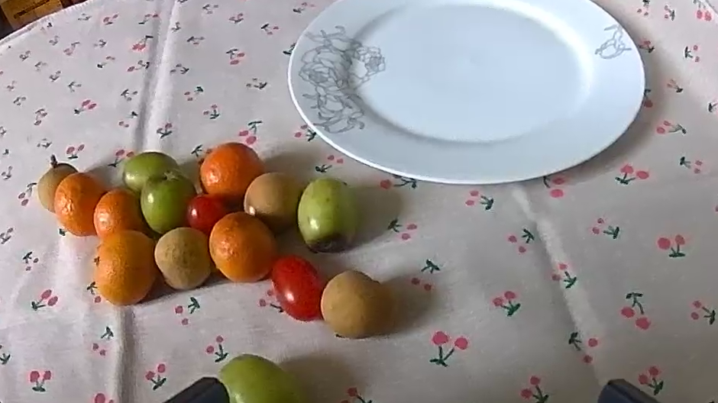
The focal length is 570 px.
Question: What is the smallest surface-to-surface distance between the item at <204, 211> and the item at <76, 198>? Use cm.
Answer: 5.9cm.

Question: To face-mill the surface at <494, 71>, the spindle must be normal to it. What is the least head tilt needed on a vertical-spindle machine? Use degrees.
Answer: 2°.

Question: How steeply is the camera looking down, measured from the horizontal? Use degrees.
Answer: 50°.

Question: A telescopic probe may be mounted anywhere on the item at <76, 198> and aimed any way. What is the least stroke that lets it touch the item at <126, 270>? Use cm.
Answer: 3.4cm.

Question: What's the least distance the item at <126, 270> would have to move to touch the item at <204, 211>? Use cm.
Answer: 1.9cm.

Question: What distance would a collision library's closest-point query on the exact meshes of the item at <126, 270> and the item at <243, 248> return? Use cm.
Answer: 3.0cm.

